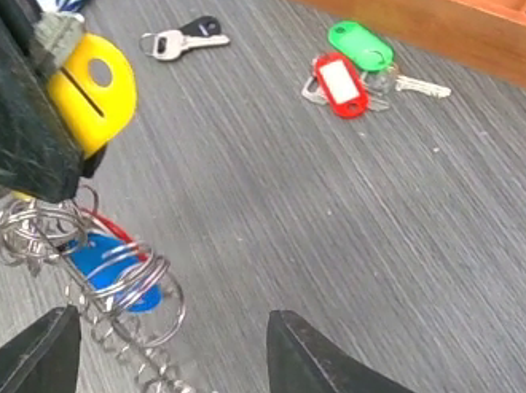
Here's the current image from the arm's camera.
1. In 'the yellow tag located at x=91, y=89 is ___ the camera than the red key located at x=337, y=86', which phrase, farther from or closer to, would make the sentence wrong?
farther from
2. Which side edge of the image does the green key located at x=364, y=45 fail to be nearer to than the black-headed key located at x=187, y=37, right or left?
left
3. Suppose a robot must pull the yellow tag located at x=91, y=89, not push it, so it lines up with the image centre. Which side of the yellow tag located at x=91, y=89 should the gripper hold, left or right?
right
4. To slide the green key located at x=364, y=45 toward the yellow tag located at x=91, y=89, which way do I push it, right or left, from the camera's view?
left
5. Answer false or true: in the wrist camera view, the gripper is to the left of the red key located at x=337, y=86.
true
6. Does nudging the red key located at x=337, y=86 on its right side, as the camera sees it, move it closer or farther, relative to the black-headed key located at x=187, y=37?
closer
